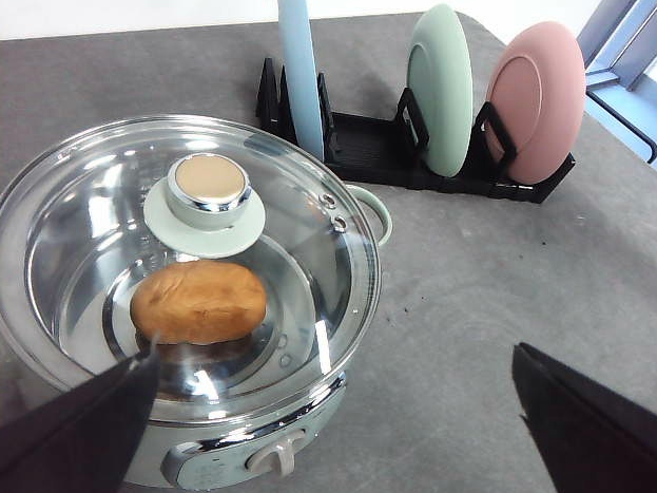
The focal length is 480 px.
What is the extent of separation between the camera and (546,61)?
1.771 feet

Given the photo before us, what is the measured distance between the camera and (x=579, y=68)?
516mm

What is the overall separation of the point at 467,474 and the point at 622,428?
1.232ft

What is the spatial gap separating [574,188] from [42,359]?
0.72 m

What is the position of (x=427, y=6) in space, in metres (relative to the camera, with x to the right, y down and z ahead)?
(0.208, -0.502, 0.999)

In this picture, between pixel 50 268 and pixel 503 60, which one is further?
pixel 503 60

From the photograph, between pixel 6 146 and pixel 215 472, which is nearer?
pixel 215 472

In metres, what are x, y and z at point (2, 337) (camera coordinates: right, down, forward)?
(-0.167, 0.047, 0.252)

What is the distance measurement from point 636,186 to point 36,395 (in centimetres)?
86.3

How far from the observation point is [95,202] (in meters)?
0.35

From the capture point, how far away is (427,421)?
427mm

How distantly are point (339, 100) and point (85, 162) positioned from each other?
43.9 centimetres

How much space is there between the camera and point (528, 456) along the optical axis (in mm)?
431

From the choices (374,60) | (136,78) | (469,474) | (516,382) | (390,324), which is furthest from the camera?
(374,60)

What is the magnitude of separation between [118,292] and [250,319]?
118 millimetres

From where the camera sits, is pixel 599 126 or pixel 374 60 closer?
pixel 374 60

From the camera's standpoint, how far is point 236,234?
0.29m

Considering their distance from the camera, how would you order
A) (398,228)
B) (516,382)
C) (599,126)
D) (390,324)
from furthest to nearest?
(599,126) → (398,228) → (390,324) → (516,382)

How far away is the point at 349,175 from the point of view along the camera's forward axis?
59.6cm

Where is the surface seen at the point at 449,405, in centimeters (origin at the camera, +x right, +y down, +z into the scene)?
(11.2, 14.7, 44.2)

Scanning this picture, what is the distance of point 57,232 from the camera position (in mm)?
328

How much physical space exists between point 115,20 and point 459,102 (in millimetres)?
480

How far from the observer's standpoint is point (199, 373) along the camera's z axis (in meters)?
0.37
